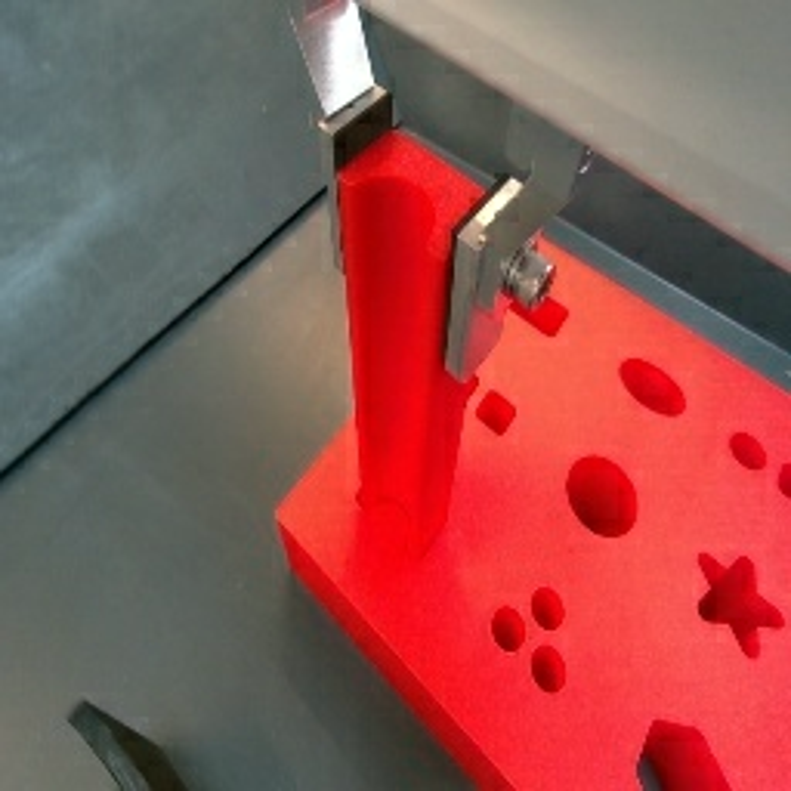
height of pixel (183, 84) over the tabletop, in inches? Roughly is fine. 3 in
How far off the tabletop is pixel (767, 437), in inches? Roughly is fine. 2 in
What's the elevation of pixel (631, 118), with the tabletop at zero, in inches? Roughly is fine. 9 in
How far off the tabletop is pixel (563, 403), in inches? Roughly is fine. 2 in
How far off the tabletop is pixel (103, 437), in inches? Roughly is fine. 0 in
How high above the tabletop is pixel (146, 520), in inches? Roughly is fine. 0 in
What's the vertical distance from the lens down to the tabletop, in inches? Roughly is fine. 10 in
